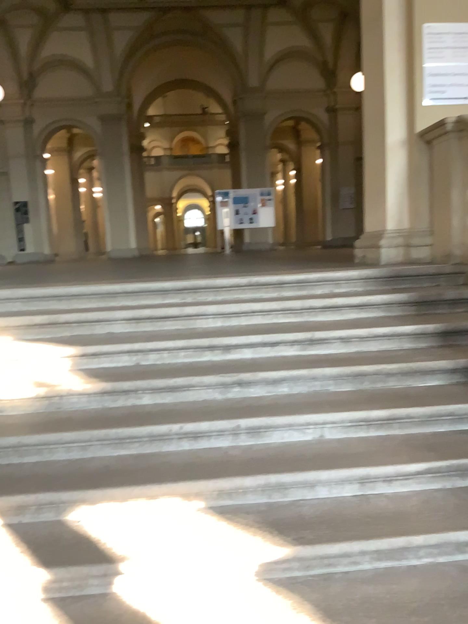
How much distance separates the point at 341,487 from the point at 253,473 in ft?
1.26

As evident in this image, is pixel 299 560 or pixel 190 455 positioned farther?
pixel 190 455

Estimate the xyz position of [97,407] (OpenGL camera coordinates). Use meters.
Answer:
(-0.70, -0.52, -2.67)

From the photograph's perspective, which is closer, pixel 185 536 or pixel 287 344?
pixel 185 536

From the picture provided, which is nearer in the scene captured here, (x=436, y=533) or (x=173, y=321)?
(x=436, y=533)

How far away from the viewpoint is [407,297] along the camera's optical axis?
3.35 m

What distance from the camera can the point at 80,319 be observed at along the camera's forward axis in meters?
3.29

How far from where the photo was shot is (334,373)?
286 cm

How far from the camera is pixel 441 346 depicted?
306cm

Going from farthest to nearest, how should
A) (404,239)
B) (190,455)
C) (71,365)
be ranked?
(404,239) > (71,365) > (190,455)

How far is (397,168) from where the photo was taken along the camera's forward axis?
4.25 m

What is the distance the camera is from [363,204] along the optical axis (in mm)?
4805

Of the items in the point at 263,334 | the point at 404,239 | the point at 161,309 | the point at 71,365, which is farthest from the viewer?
the point at 404,239

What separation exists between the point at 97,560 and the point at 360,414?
1389mm

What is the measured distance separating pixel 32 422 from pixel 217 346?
1084 millimetres

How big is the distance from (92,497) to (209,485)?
50cm

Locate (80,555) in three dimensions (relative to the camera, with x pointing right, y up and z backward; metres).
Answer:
(-0.56, -0.93, -1.93)

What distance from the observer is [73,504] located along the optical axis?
2.22 m

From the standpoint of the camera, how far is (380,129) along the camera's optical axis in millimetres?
4395

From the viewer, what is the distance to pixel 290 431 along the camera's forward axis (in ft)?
8.23

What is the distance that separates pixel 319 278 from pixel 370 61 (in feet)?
6.72

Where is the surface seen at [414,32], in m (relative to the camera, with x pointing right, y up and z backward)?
(1.41, 2.13, -4.06)

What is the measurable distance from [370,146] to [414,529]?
3411mm
